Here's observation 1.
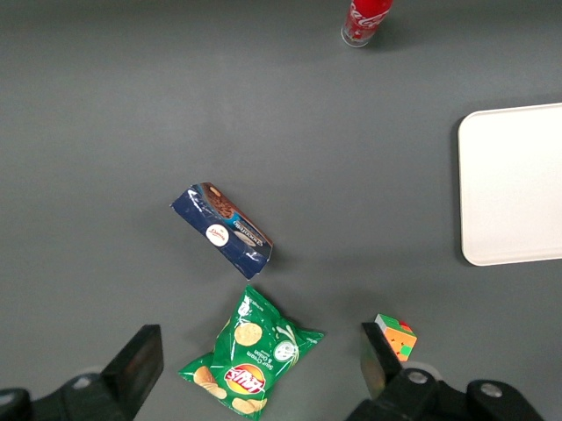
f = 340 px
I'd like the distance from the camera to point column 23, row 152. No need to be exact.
roughly 0.52 metres
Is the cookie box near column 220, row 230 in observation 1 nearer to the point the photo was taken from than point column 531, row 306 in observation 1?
yes
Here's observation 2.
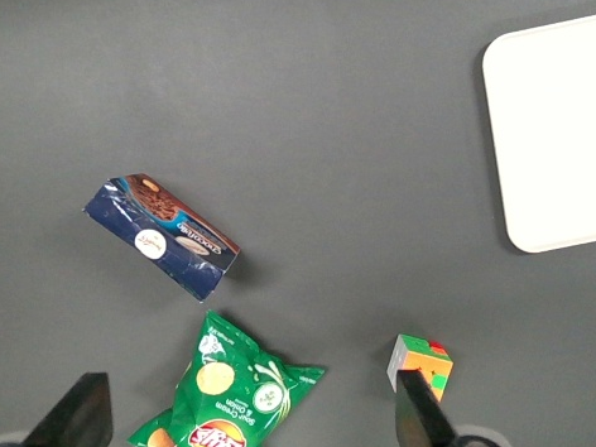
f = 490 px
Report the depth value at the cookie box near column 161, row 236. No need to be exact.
roughly 0.52 metres
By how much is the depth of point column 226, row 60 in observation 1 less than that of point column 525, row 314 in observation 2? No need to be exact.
0.09 metres
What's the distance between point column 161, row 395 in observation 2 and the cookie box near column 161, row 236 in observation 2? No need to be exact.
roughly 0.23 metres
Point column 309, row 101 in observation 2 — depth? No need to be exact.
roughly 0.53 metres
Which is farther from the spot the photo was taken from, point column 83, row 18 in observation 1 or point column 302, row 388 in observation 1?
point column 302, row 388 in observation 1
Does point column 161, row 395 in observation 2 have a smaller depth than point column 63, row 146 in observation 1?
no
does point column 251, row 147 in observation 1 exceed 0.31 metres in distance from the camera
yes
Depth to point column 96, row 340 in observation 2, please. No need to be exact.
roughly 0.59 metres
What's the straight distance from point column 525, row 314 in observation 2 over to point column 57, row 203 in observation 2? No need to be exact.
roughly 0.56 metres
